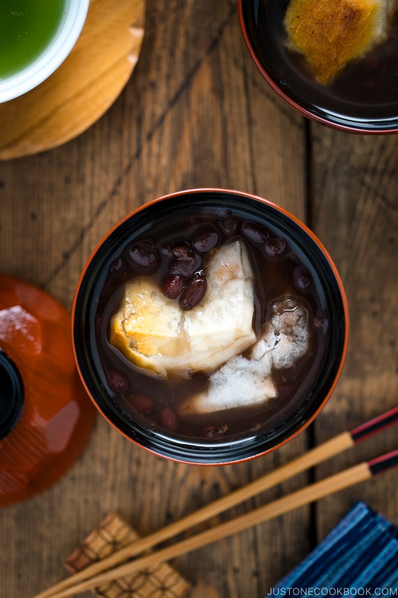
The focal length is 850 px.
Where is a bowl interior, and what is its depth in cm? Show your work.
Location: (185, 443)
Edge pixels: (80, 286), (338, 374)
Size in the image = sqrt((338 - 80)^2 + (374 - 286)^2) = 273 px
True size ≈ 11.9 cm
Depth = focal length * true size / size in the image = 850 * 11.9 / 273 = 37.1 cm
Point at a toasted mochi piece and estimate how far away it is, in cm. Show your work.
Location: (193, 328)
Edge pixels: (120, 350), (252, 290)
Size in the image = sqrt((252 - 120)^2 + (350 - 290)^2) = 145 px
True size ≈ 6.3 cm
Depth = focal length * true size / size in the image = 850 * 6.3 / 145 = 36.9 cm
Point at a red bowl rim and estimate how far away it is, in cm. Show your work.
Location: (308, 232)
Edge pixels: (167, 194), (281, 445)
Size in the image = sqrt((281 - 167)^2 + (445 - 194)^2) = 276 px
True size ≈ 11.7 cm
Depth = focal length * true size / size in the image = 850 * 11.7 / 276 = 36.0 cm
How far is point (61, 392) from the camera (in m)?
0.408
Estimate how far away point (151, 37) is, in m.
0.419
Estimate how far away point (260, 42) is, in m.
0.384
